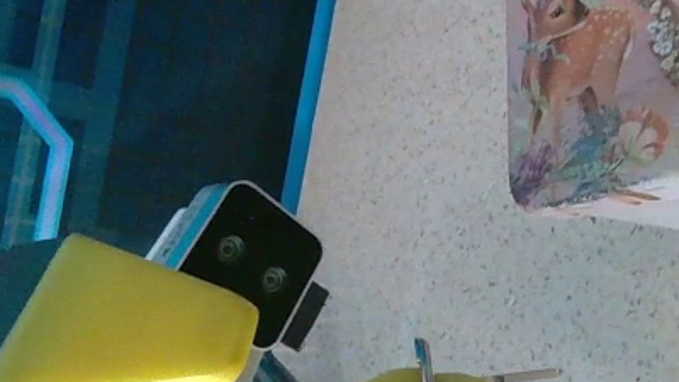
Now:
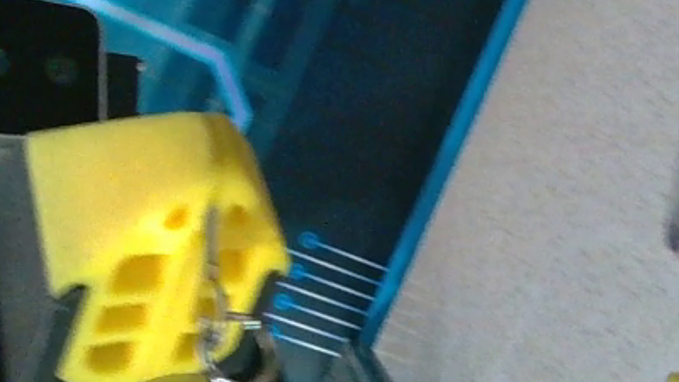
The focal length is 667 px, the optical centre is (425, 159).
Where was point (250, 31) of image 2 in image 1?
[45, 50]
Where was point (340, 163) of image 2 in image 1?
[188, 170]
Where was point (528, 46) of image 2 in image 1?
[354, 4]
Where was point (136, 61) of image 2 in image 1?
moved
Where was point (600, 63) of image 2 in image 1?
[426, 9]
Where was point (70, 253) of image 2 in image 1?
moved
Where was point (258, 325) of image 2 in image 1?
moved
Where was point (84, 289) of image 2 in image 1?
moved
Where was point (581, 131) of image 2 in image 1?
[422, 83]
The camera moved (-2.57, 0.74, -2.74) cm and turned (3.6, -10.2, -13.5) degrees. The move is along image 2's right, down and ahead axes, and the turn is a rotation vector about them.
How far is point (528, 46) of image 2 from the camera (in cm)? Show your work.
Match in image 1: (354, 4)
Lens distortion: small
Corrected for the turn = (354, 4) rotated by (-3.6, 10.2, 13.5) degrees = (505, 49)
Parallax in x = 505 - 528 = -23 px
Pixels from centre = 505 - 425 = 80 px
Depth = (focal length * move right - pixels from centre * move ahead) / parallax = (667 * (-2.57) - 80 * (-2.74)) / (-23) = (-1714.19 - (-219.2)) / (-23) = -1494.99 / (-23) = 65.0 cm
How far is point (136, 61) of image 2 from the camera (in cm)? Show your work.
Match in image 1: it moved, so can't triangulate
Depth by eye ≈ 21.3 cm
